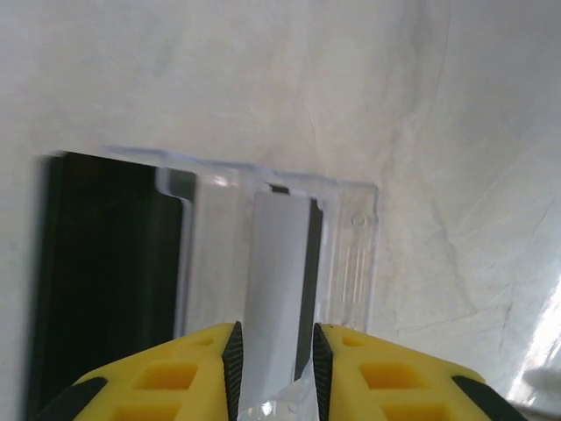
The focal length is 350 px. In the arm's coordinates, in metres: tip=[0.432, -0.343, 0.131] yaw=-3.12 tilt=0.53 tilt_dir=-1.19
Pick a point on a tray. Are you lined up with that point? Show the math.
Tray: pixel (351, 254)
Going straight down, the gripper lands at: (308, 292)
Gap right in the image ~ 0.020 m
Gap up in the image ~ 0.015 m
Image right, in the arm's axes = (cos(yaw), sin(yaw)) = (cos(-3.12), sin(-3.12)) = (-1.000, -0.022)
Image up, in the arm's axes = (-sin(yaw), cos(yaw)) = (0.022, -1.000)
Move = gap right * image right + gap up * image up = 0.020 * (-1.000, -0.022) + 0.015 * (0.022, -1.000) = (-0.020, -0.015) m
Target = tip + move = (0.432, -0.343) + (-0.020, -0.015) = (0.412, -0.358) m
Distance to move = sqrt((-0.020)**2 + (-0.015)**2) = 0.025 m
Lined up (within 0.02 m)? 0.025 >= 0.02, so no
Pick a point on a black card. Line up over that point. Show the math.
Black card: pixel (105, 272)
Going straight down, the gripper lands at: (308, 292)
Gap right in the image ~ -0.058 m
Gap up in the image ~ 0.017 m
Image right, in the arm's axes = (cos(yaw), sin(yaw)) = (cos(-3.12), sin(-3.12)) = (-1.000, -0.022)
Image up, in the arm's axes = (-sin(yaw), cos(yaw)) = (0.022, -1.000)
Move = gap right * image right + gap up * image up = -0.058 * (-1.000, -0.022) + 0.017 * (0.022, -1.000) = (0.058, -0.016) m
Target = tip + move = (0.432, -0.343) + (0.058, -0.016) = (0.490, -0.359) m
Distance to move = sqrt(0.058**2 + (-0.016)**2) = 0.060 m
Lined up to begin with (within 0.02 m)? 0.060 >= 0.02, so no
